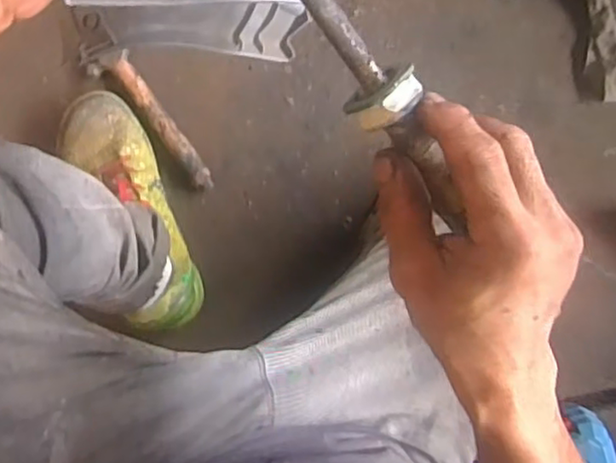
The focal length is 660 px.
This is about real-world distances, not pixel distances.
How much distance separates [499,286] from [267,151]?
1.711 ft

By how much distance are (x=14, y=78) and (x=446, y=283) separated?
0.603 meters

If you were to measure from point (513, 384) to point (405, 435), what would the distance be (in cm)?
26.5

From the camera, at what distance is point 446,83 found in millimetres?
770

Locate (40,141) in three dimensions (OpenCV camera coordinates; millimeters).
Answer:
(-307, -104, 747)

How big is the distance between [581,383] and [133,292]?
0.555 metres

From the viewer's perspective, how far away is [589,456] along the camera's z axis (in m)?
0.744

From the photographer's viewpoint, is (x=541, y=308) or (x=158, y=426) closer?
(x=541, y=308)

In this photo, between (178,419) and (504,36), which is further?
(504,36)

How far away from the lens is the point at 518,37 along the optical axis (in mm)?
761

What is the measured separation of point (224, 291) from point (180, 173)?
0.146 meters

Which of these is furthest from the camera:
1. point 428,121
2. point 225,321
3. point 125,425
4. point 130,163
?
point 225,321

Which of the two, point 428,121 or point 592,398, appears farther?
point 592,398

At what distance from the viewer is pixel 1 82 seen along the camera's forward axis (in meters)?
0.708

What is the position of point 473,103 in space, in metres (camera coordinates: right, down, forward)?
(0.192, -0.151, 0.769)

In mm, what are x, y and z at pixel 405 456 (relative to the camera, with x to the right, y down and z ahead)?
(75, 172, 530)

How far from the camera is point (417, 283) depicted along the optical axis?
11.65 inches

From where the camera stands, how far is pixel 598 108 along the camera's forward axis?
77.6 centimetres

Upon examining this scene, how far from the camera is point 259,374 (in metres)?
0.508

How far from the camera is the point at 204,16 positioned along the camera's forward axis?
379 millimetres

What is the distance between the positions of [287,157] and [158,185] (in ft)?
0.509

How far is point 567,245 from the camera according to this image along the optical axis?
28.5 centimetres

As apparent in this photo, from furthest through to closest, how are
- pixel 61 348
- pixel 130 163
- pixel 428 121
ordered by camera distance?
pixel 130 163, pixel 61 348, pixel 428 121
